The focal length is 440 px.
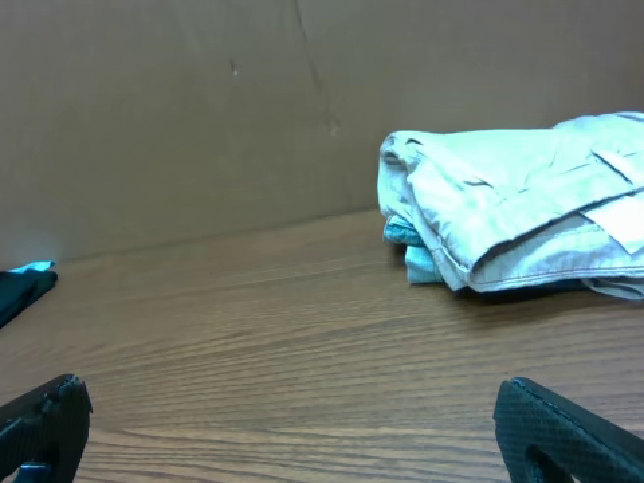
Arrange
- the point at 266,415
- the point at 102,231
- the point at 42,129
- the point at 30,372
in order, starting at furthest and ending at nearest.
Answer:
the point at 102,231 → the point at 42,129 → the point at 30,372 → the point at 266,415

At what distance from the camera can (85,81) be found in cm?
58.8

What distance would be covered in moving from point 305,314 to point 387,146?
0.238 meters

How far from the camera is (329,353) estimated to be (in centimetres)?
38.5

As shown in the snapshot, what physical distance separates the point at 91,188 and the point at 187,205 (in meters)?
0.166

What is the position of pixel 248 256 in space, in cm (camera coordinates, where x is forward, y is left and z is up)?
(60.6, 10.3, -2.2)

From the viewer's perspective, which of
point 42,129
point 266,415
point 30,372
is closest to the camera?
point 266,415

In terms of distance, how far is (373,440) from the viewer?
29.8cm

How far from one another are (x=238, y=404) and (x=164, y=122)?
424mm

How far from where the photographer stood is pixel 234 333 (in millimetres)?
448

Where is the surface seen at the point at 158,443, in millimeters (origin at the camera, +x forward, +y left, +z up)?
(340, 131, -162)

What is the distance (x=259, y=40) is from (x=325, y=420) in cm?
44.1

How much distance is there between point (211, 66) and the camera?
0.555 m

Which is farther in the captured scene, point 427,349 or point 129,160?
point 129,160

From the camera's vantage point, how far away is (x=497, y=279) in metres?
0.348

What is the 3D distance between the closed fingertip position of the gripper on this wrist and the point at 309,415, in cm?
25.6

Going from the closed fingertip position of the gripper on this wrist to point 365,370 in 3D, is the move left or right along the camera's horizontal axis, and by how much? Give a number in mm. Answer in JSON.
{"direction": "right", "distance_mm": 42}

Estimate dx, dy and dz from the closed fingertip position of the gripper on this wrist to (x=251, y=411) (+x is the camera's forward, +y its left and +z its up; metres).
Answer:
(0.253, 0.050, -0.102)

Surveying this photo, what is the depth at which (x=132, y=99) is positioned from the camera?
0.593m

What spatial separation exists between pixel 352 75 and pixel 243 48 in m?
0.141

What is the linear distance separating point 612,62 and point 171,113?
0.544 metres

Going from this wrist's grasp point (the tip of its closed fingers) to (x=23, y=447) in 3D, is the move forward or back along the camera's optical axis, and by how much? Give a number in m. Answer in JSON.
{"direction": "back", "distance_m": 0.025}

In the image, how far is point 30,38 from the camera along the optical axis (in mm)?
565

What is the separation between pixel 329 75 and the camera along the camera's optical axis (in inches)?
21.47

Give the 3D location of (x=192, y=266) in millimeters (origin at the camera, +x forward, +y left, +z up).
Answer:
(623, 189, -36)

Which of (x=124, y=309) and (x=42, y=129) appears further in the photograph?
(x=42, y=129)

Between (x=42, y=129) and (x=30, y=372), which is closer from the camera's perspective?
(x=30, y=372)
